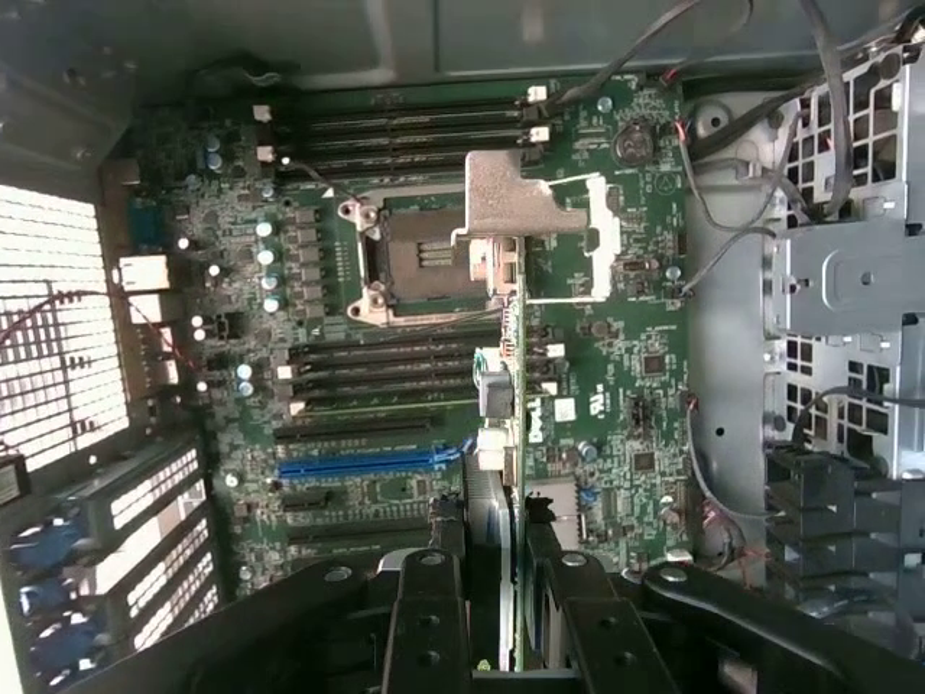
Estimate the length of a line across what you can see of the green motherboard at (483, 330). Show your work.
Real size ~ 28.2 cm
Opposite edges: (189, 348), (684, 319)
Size in the image = sqrt((684 - 189)**2 + (348 - 319)**2) = 496 px
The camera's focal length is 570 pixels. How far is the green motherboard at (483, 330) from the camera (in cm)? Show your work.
Distance from the camera = focal length * real size / size in the image = 570 * 28.2 / 496 = 32.4 cm
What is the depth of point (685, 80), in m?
0.32
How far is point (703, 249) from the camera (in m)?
0.33
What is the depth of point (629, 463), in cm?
33.8
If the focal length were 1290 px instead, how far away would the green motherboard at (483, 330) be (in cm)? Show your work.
Distance from the camera = focal length * real size / size in the image = 1290 * 28.2 / 496 = 73.3 cm
